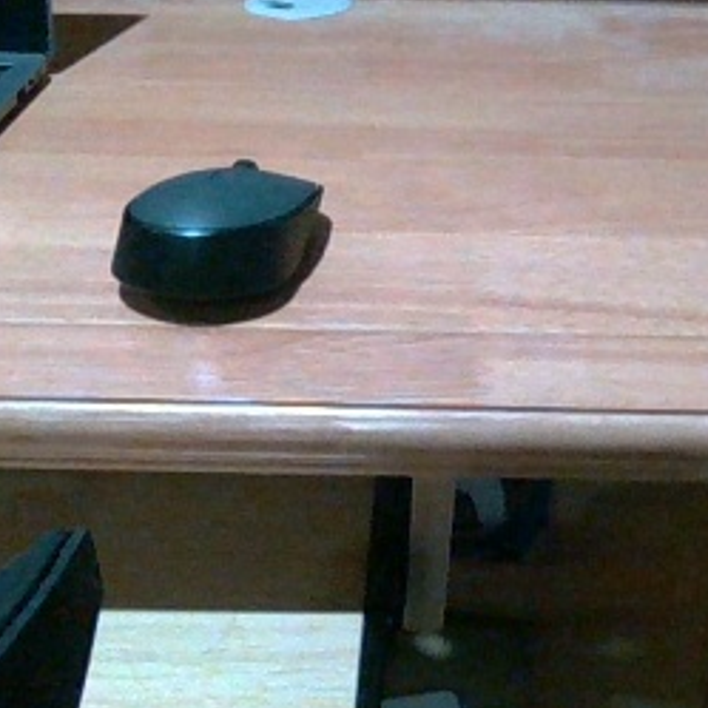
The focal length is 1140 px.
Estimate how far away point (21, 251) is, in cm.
39.7
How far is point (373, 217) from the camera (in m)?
0.428
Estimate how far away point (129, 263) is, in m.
0.359
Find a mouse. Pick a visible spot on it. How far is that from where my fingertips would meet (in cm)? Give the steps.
Where the fingertips would meet: at (527, 564), depth: about 10.0 cm
Mouse: at (214, 237), depth: about 34.9 cm
Forward = object depth - fingertip depth = 34.9 - 10.0 = 24.9 cm
Right of the fingertips: about -7.7 cm
Down from the fingertips: about -4.5 cm
Total distance = sqrt(forward^2 + right^2 + down^2) = sqrt(24.9^2 + (-7.7)^2 + (-4.5)^2) = 26.4 cm
